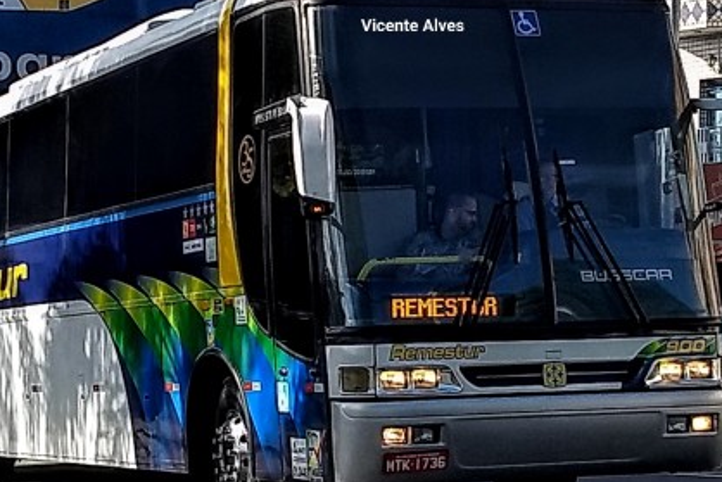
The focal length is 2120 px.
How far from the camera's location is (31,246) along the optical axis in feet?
58.0

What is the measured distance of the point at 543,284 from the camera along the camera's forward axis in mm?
12603

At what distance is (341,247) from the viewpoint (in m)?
12.4

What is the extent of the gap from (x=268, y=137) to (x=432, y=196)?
1.24m

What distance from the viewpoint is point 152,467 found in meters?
15.2

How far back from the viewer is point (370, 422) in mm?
12268

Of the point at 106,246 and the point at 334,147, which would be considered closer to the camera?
the point at 334,147

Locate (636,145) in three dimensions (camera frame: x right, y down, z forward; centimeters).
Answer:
(168, -58, 1300)

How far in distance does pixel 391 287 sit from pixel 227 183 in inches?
67.8

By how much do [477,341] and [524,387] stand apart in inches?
16.0

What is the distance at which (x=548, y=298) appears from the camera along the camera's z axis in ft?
41.3

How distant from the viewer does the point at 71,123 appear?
16.8 m

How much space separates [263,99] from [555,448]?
9.29 feet

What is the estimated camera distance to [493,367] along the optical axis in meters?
12.5

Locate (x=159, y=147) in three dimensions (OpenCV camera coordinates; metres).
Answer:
(-1.42, -0.66, 14.91)

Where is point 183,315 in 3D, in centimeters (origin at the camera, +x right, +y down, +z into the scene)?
(-122, 51, 1457)

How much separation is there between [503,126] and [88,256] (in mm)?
4732

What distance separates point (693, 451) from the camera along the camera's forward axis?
12.8 metres

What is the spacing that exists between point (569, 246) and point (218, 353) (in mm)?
2628
